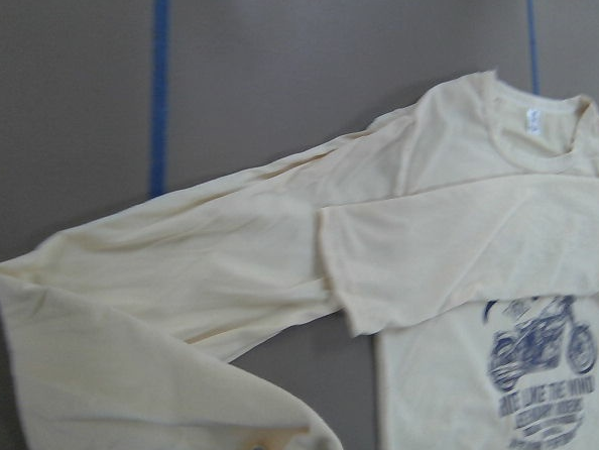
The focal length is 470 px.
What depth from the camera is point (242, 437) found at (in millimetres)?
223

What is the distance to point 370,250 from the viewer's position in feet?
1.236

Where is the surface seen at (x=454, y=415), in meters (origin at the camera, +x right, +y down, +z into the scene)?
(0.136, 0.167, 0.405)

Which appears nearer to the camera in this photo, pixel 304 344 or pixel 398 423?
pixel 304 344

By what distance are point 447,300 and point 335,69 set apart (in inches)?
8.56

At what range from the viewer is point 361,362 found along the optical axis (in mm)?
367

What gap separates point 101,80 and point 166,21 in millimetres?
62

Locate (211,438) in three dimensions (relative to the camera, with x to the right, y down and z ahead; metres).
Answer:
(-0.044, 0.106, 0.231)

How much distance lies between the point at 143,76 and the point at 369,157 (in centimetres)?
18.3

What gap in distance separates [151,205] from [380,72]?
0.752 feet

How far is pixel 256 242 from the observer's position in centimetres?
33.2

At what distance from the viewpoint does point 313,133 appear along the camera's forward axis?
1.203 ft

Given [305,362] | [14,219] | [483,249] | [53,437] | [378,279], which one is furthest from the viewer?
[483,249]

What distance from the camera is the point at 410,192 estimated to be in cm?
40.4

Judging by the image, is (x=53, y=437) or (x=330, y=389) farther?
(x=330, y=389)

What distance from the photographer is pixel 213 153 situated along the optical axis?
325 mm

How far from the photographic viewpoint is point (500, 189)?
1.487 ft

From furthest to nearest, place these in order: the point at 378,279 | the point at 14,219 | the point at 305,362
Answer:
the point at 378,279, the point at 305,362, the point at 14,219

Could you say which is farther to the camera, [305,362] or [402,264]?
[402,264]

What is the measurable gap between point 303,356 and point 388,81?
0.796 ft

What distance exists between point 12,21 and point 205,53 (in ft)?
0.375

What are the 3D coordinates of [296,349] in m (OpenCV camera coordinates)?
(-0.002, 0.091, 0.342)

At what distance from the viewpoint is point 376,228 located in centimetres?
38.3
